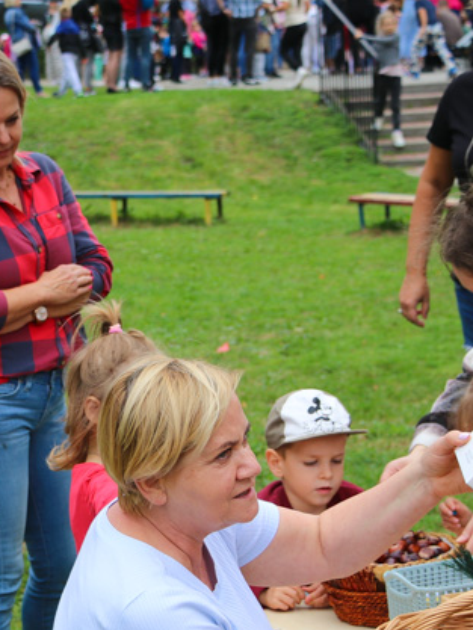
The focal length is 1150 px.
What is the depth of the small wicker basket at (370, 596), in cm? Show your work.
Opposite edges: (336, 613), (453, 543)
Actual span ≈ 36.2 cm
Span in the image = √((453 - 336)² + (613 - 543)²) = 136 px
Depth = focal length × actual span / span in the image = 1150 × 36.2 / 136 = 306.1 cm
